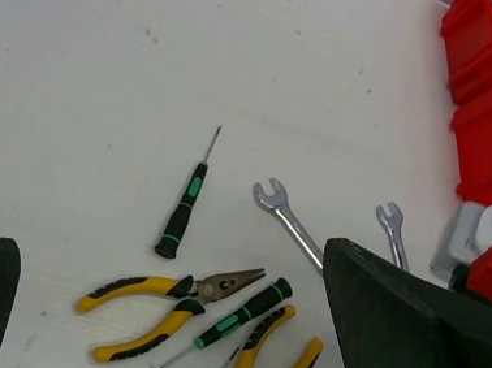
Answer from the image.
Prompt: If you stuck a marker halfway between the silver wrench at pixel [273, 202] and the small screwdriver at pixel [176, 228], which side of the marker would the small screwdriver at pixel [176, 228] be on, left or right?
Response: left

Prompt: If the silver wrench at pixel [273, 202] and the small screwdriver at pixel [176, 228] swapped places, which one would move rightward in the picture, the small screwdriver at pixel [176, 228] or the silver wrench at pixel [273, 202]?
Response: the small screwdriver

